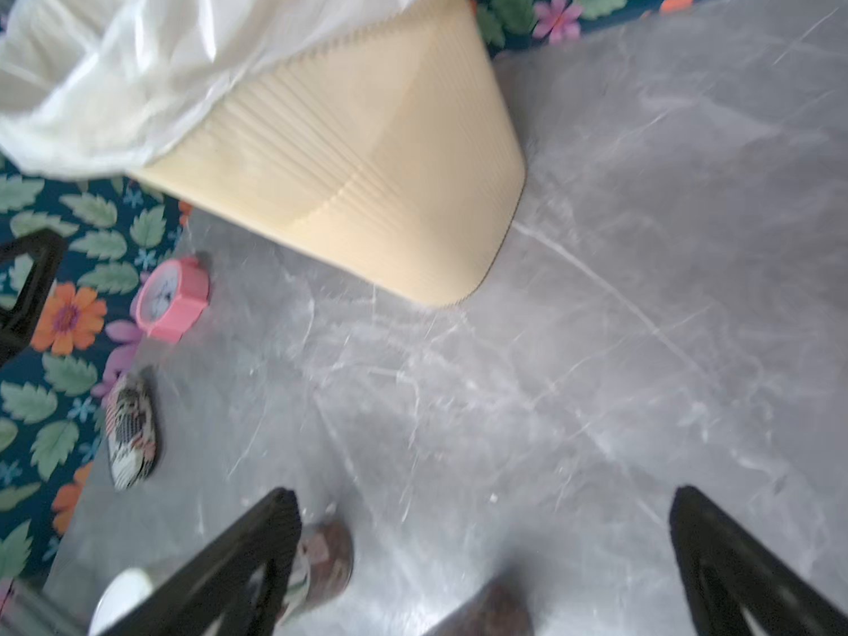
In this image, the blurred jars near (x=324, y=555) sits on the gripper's left.
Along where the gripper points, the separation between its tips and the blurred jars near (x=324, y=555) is fourteen centimetres.
